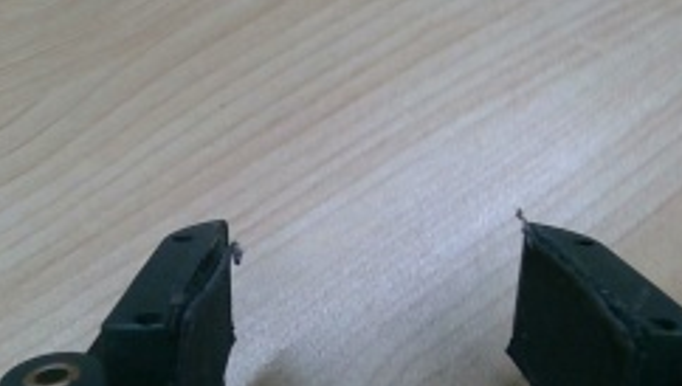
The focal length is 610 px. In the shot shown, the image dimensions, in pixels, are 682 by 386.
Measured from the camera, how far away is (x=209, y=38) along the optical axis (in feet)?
0.565

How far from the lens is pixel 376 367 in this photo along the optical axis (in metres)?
0.115

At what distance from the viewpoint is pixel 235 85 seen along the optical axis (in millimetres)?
161

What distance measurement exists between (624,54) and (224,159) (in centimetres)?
10.3

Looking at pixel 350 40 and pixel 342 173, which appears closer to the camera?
pixel 342 173

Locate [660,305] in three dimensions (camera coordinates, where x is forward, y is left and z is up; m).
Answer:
(0.074, -0.038, -0.014)

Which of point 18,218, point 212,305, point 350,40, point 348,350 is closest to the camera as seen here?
point 212,305

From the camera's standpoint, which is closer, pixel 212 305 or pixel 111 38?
pixel 212 305

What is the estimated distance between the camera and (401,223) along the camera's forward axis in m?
0.133

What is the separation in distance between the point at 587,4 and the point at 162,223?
0.125 meters

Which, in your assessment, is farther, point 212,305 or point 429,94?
point 429,94

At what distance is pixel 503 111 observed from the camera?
14.9 centimetres

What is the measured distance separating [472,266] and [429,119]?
4.0 cm

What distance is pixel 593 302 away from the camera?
3.04 inches

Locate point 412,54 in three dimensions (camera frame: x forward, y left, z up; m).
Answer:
(0.163, -0.019, 0.036)

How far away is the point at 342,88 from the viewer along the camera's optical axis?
0.157 m

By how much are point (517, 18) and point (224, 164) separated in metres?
0.088

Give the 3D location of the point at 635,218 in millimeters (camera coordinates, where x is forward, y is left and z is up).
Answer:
(130, -62, -5)

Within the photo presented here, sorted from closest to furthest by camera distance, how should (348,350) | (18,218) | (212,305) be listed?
(212,305) → (348,350) → (18,218)

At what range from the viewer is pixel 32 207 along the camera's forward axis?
0.142m

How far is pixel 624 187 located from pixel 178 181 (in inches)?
3.94

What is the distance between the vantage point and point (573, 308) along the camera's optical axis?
8.1 cm

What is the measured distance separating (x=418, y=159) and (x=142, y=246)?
0.066 m
